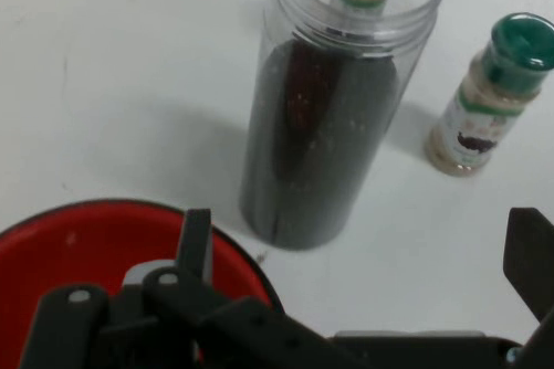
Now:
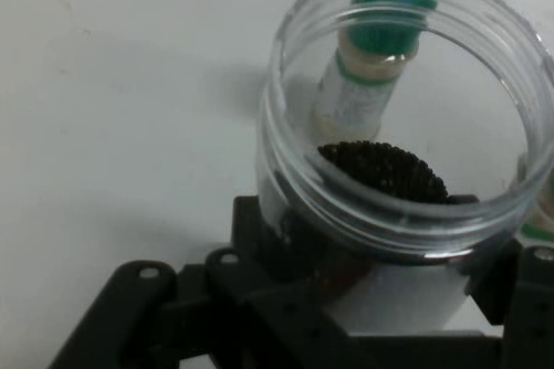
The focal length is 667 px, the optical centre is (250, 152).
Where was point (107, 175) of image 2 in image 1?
[164, 74]
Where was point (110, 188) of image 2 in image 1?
[165, 83]
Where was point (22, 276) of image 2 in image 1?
[102, 138]
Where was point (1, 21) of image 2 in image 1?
out of view
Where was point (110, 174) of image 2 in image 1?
[165, 73]
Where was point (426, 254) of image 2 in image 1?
[368, 56]
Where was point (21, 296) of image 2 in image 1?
[101, 151]
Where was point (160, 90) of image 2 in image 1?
[205, 16]
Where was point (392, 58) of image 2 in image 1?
out of view
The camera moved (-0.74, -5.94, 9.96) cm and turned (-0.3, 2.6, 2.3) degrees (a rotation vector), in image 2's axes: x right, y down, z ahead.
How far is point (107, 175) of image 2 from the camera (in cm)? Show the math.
In image 1: (164, 74)
Lens distortion: small
With the camera's turn undone = (164, 74) rotated by (0.3, -2.6, -2.3) degrees = (130, 74)
Parallax in y = 74 − 175 = -101 px
Pixels from centre = 74 − 152 = -78 px
Depth = (focal length × move down − pixels from centre × move ahead) ÷ parallax = (667 × (-5.94) − (-78) × 9.96) ÷ (-101) = (-3961.98 − (-776.88)) ÷ (-101) = -3185.1 ÷ (-101) = 31.5 cm
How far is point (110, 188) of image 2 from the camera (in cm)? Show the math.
In image 1: (165, 83)
Lens distortion: small
With the camera's turn undone = (165, 83) rotated by (0.3, -2.6, -2.3) degrees = (131, 83)
Parallax in y = 83 − 188 = -105 px
Pixels from centre = 83 − 152 = -69 px
Depth = (focal length × move down − pixels from centre × move ahead) ÷ parallax = (667 × (-5.94) − (-69) × 9.96) ÷ (-105) = (-3961.98 − (-687.24)) ÷ (-105) = -3274.74 ÷ (-105) = 31.2 cm
